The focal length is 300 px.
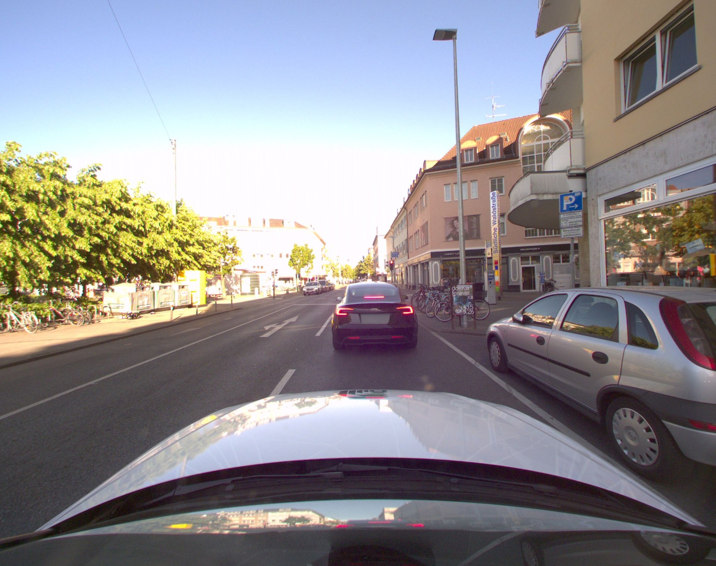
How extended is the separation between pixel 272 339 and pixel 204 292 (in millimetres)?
14903

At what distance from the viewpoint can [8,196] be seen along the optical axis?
9941 millimetres

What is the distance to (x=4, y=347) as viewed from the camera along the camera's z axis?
8073 mm

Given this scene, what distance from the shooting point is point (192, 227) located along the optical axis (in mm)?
20605

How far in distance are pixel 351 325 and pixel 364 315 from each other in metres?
0.31

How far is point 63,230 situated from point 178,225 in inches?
272

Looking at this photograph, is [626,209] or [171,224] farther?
[171,224]

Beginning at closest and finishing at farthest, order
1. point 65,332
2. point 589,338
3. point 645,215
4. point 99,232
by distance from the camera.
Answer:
point 589,338, point 645,215, point 65,332, point 99,232

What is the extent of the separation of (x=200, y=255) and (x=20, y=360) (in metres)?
15.3

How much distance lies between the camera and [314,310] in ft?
49.8

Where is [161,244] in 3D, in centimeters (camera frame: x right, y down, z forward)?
(-1085, -208, 1633)

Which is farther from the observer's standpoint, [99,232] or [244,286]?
[244,286]

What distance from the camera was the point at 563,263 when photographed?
77.7 ft

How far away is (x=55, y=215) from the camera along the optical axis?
1157 centimetres

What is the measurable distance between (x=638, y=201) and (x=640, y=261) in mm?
2040

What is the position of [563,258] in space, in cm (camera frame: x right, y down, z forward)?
(1647, -193, 2366)

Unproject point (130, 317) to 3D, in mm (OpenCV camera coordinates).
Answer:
(-10606, 1582, 13844)

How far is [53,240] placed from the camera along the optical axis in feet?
39.1

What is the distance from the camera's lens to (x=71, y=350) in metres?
7.98

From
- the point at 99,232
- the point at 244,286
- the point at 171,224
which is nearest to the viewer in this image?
the point at 99,232

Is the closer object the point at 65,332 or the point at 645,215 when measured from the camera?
the point at 645,215

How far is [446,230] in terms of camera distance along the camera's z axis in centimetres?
2674

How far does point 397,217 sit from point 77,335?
41833mm
